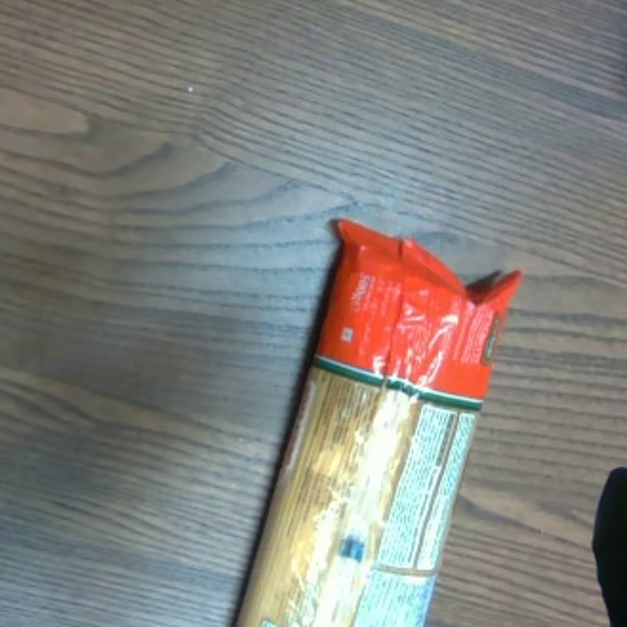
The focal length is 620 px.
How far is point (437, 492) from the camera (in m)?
0.277
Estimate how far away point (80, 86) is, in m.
0.288
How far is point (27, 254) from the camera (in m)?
0.286
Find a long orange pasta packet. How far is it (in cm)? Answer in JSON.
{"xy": [345, 566], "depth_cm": 27.4}
